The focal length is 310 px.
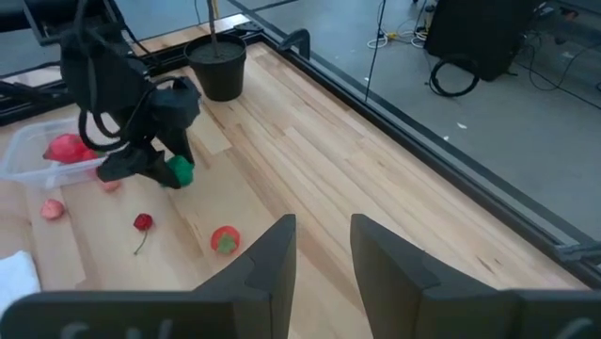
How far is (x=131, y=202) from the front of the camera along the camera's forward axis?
0.472 metres

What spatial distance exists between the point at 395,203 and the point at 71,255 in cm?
47.6

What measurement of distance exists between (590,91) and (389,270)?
9.339 ft

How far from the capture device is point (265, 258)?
0.071 metres

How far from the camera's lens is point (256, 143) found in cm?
56.4

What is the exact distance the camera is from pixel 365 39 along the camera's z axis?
8.314 feet

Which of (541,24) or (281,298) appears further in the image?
(541,24)

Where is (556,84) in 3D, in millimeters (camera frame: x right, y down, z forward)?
(1792, -596, 2130)

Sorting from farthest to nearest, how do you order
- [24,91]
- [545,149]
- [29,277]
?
1. [545,149]
2. [24,91]
3. [29,277]

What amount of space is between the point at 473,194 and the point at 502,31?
1984mm

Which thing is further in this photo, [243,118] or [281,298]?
[243,118]

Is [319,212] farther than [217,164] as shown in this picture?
No

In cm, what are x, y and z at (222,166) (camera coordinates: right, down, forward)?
(-13.5, -0.6, 52.6)

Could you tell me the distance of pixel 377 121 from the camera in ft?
1.937

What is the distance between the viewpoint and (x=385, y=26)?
266.6 centimetres

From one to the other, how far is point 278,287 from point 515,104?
2.392 metres

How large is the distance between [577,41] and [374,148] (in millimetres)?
2551

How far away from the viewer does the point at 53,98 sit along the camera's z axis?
607mm

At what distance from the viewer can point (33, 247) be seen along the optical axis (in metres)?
0.420

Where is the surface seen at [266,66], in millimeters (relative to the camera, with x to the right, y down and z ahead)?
(-82, -248, 736)

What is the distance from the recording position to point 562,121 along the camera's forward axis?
1.863 metres

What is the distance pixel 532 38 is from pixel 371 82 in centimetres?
142.7

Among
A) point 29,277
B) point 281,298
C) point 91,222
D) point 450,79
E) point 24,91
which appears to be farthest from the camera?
point 450,79
